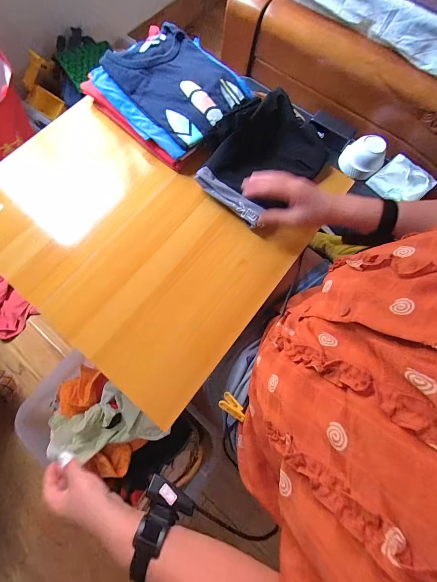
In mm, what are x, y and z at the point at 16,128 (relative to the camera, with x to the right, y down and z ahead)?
(-593, -475, 693)

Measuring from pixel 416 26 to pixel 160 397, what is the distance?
3.355 ft

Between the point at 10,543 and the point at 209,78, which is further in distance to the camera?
the point at 10,543

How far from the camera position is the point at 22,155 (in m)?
0.562

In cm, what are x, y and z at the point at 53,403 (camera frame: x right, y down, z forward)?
(-44.2, 29.3, 69.1)

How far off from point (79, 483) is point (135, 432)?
22.4cm

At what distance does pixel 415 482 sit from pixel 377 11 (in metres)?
1.013

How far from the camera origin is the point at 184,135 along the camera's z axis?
1.653ft

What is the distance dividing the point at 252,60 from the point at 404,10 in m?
0.391

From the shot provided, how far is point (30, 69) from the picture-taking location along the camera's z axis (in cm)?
81.8

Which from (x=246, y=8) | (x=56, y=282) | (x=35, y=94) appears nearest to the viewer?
(x=56, y=282)

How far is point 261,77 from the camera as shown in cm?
85.9

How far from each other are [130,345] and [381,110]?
94.7 centimetres

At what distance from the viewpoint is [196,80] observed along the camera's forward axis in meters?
0.526

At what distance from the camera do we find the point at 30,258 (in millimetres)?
458

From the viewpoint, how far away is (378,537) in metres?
0.167

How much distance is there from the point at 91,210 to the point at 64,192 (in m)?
0.079

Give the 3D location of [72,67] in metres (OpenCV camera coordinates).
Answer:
(-0.565, -0.857, 0.913)

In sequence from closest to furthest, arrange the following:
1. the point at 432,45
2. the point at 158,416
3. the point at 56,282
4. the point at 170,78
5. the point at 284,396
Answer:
the point at 284,396, the point at 158,416, the point at 56,282, the point at 170,78, the point at 432,45

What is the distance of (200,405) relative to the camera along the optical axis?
68.5cm

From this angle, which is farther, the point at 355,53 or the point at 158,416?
the point at 355,53

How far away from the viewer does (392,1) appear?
2.113ft
